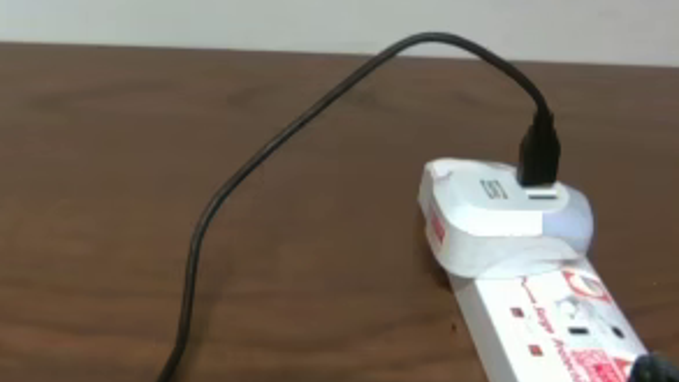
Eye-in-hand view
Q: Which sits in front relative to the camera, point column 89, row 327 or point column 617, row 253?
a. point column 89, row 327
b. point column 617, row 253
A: a. point column 89, row 327
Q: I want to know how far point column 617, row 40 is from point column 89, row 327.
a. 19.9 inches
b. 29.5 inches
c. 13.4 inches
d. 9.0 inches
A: a. 19.9 inches
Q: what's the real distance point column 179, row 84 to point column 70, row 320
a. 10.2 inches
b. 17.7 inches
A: a. 10.2 inches
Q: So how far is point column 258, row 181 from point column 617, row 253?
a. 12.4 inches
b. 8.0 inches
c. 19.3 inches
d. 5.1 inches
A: b. 8.0 inches
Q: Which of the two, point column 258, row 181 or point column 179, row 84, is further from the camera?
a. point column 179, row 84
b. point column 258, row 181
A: a. point column 179, row 84
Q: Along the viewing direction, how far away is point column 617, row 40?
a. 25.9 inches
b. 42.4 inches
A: a. 25.9 inches
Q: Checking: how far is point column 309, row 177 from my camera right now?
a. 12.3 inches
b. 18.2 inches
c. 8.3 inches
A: b. 18.2 inches
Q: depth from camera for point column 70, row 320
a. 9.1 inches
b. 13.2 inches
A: b. 13.2 inches
